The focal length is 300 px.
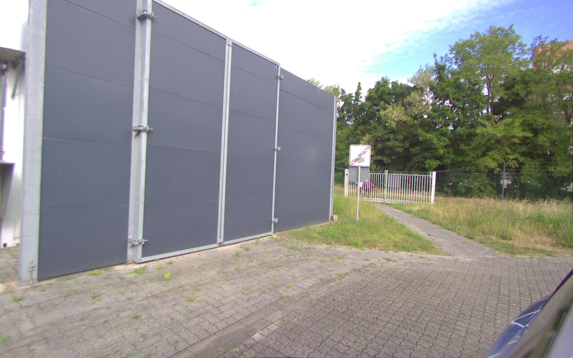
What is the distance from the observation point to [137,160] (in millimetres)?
4296

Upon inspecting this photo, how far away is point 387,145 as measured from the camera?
2787cm

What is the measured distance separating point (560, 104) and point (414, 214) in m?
17.0

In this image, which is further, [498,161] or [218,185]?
[498,161]

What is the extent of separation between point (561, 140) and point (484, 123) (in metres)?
4.77

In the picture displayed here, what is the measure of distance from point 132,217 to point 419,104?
1045 inches

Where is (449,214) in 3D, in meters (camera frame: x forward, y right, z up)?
(11.20, 6.32, -1.40)

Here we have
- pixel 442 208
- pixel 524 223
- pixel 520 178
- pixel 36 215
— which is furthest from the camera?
pixel 520 178

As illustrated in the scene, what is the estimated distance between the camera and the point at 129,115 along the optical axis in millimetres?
4197

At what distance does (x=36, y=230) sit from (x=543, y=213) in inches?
475

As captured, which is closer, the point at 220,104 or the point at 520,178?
the point at 220,104

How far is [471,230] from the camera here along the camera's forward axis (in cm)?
835

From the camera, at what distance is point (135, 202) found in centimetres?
427

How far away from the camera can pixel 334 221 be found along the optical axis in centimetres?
839

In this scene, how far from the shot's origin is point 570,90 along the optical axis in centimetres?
2008

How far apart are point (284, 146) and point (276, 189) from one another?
103 cm

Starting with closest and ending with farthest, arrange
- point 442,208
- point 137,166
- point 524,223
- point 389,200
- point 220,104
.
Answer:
point 137,166
point 220,104
point 524,223
point 442,208
point 389,200

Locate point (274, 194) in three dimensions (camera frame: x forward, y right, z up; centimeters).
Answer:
(682, -18, -42)

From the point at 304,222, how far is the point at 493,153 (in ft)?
68.9

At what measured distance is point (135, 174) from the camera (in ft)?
14.0

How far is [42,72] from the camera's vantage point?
3.38 metres

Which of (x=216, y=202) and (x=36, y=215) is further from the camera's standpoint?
(x=216, y=202)

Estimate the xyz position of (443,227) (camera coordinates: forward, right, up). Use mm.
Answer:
(9172, 4961, -1536)
